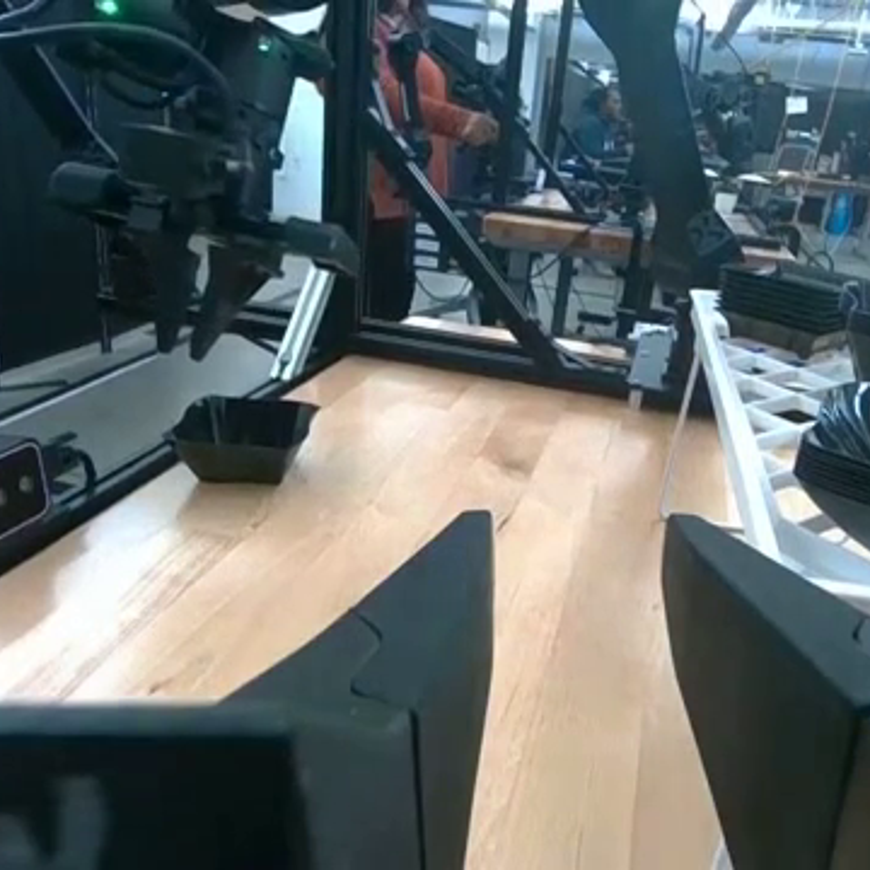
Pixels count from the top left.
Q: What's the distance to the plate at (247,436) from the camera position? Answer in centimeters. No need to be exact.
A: 55 cm
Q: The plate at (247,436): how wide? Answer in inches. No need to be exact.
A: 3 in
